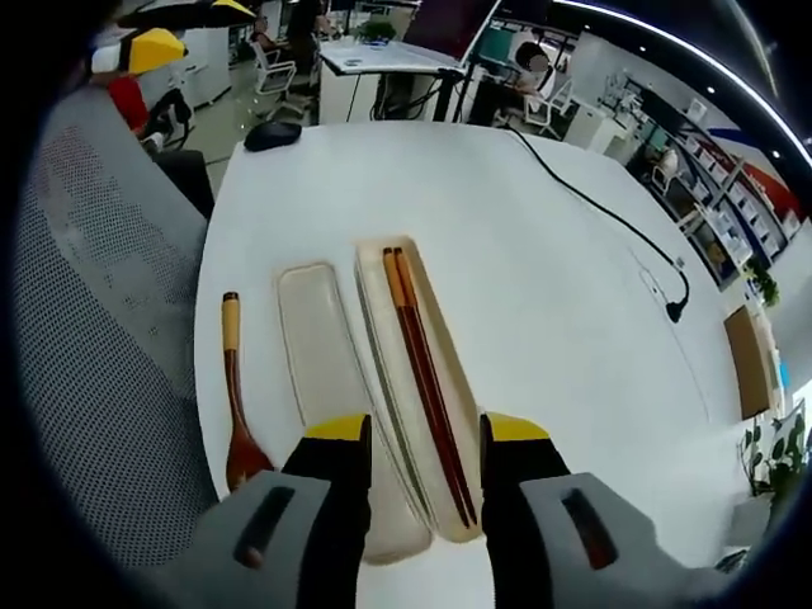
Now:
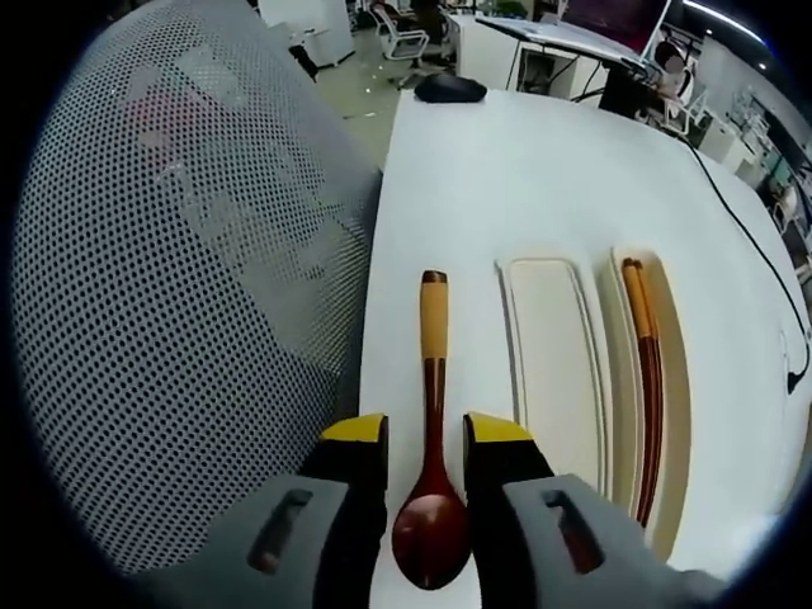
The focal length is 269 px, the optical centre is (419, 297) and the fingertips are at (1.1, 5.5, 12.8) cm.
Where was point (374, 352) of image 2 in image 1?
[199, 355]
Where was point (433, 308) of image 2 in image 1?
[230, 318]
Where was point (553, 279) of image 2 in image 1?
[314, 280]
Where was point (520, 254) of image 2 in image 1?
[288, 266]
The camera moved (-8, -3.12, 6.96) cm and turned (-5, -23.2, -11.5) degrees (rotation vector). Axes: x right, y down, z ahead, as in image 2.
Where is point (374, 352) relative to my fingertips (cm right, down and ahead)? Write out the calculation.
Match in image 1: (199, 355)
Lens distortion: large, but it mostly cancels out here
Without the rotation = (199, 355) rotated by (5, 23.2, 11.5) degrees = (339, 296)
Parallax in y = 296 − 352 = -56 px
Pixels from centre = 296 − 297 = -1 px
Depth = (focal length × move down − pixels from centre × move ahead) / parallax = (269 × (-3.12) − (-1) × 6.96) / (-56) = (-839.28 − (-6.96)) / (-56) = -832.32 / (-56) = 14.9 cm
Right of the camera = (x − centre x) × depth / focal length = (374 − 419) × 14.9 / 269 = -2.5 cm
Down from the camera = (y − centre y) × depth / focal length = (352 − 297) × 14.9 / 269 = 3.0 cm
From the fingertips = (right, down, depth) − fingertips = (-2.5, 3.0, 14.9) − (1.1, 5.5, 12.8) = (-3.6, -2.5, 2.1) cm
Between the fingers? no
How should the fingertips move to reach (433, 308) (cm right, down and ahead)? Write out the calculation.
Match in image 1: (230, 318)
Lens distortion: too large to triangulate
Depth ≈ 15.4 cm
Right of the camera = (x − centre x) × depth / focal length = (433 − 419) × 15.4 / 269 = 0.8 cm
Down from the camera = (y − centre y) × depth / focal length = (308 − 297) × 15.4 / 269 = 0.6 cm
From the fingertips = (right, down, depth) − fingertips = (0.8, 0.6, 15.4) − (1.1, 5.5, 12.8) = (-0.3, -4.9, 2.6) cm
Between the fingers? no
